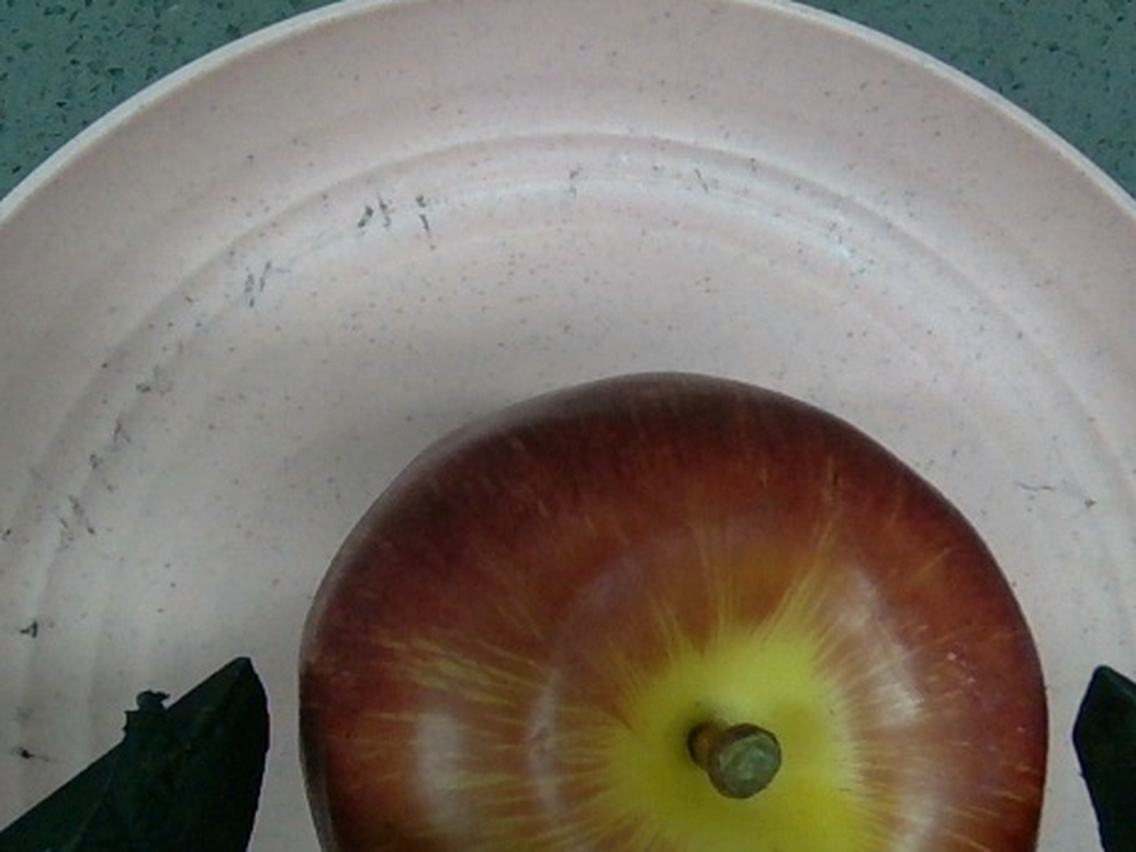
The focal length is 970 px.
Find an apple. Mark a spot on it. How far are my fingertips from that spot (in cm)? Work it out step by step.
Where the fingertips would meet: at (670, 700), depth ≈ 10.2 cm
Apple: at (675, 685), depth ≈ 8.1 cm
Forward = object depth - fingertip depth = 8.1 - 10.2 = -2.1 cm
Right of the fingertips ≈ -0.2 cm
Down from the fingertips ≈ -0.5 cm
Straight-line distance = √(forward² + right² + down²) = √((-2.1)² + (-0.2)² + (-0.5)²) = 2.2 cm
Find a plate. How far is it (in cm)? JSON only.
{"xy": [436, 203], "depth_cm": 15.9}
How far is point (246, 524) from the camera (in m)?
0.148
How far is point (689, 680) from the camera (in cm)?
8.1
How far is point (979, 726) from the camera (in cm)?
8.5
